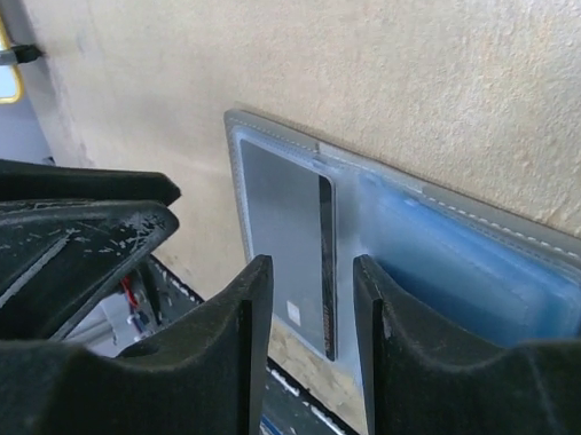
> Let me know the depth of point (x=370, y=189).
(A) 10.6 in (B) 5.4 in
(B) 5.4 in
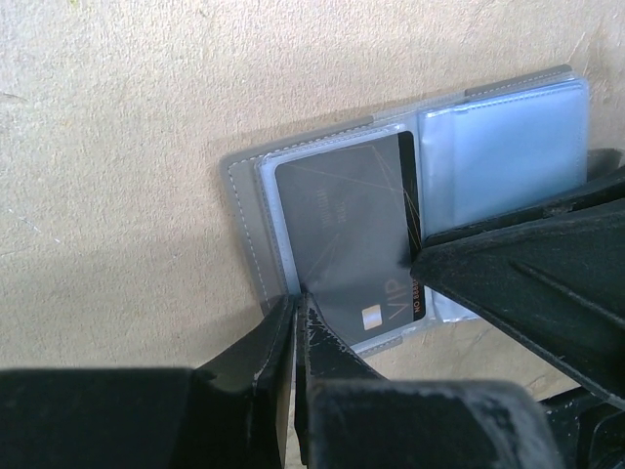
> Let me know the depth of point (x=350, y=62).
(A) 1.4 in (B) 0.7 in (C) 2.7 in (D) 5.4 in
(D) 5.4 in
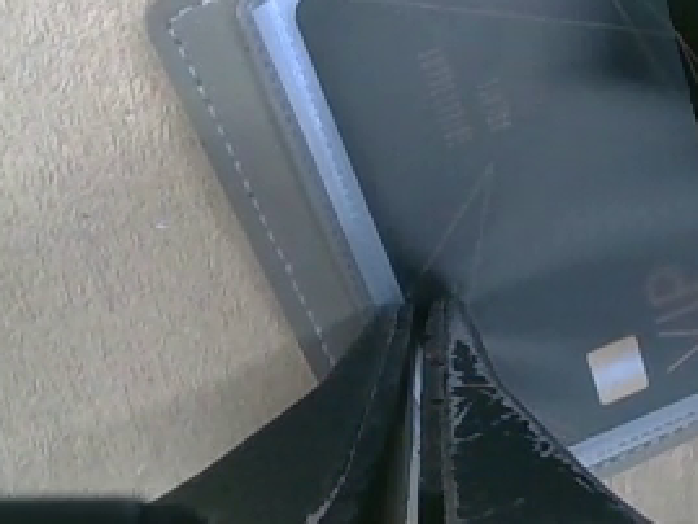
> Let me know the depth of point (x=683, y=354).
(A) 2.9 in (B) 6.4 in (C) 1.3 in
(B) 6.4 in
